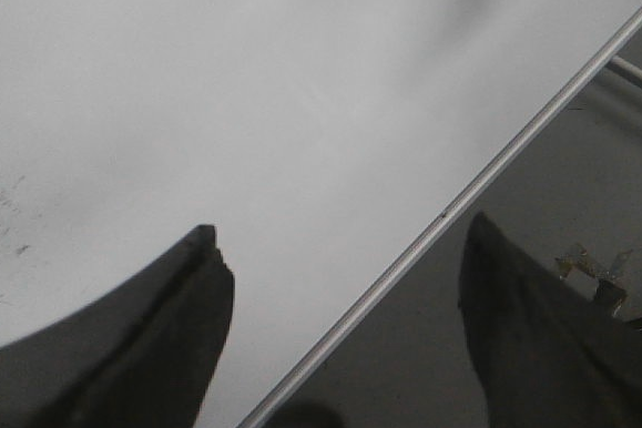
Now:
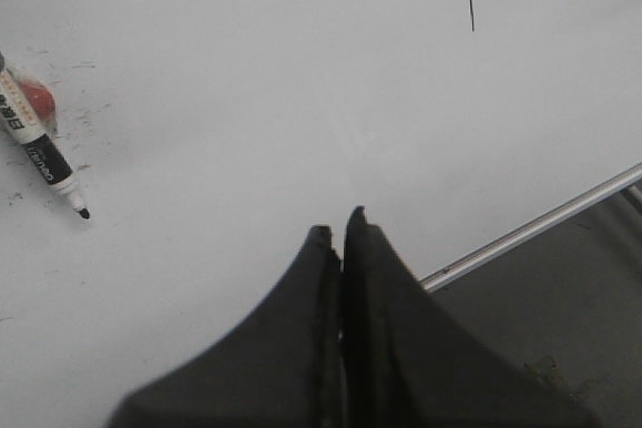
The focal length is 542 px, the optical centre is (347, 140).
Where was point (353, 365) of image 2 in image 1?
on the gripper
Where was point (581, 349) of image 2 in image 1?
[605, 227]
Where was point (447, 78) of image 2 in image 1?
[381, 23]
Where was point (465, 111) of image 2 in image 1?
[411, 51]
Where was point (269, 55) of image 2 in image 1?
[180, 65]
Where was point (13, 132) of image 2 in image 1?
out of view
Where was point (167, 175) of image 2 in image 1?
[118, 225]
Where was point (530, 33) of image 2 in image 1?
out of view
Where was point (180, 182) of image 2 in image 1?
[134, 227]
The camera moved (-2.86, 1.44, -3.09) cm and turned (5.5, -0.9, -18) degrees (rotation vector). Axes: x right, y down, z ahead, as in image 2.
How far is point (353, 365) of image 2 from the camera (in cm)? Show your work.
Same point in image 1: it moves with the camera, so can't triangulate
Depth by eye: about 9.6 cm
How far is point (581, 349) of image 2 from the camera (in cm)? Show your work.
Same point in image 1: (605, 227)
Lens distortion: small
Without the rotation = (605, 227) rotated by (-5.5, 0.9, 18) degrees = (573, 362)
Disparity in y = 362 - 349 = 13 px
Pixels from centre = 362 - 140 = 222 px
Depth = (focal length * move down - pixels from centre * move ahead) / disparity = (542 * 1.44 - 222 * (-3.09)) / 13 = (780.48 - (-685.98)) / 13 = 1466.46 / 13 = 112.8 cm
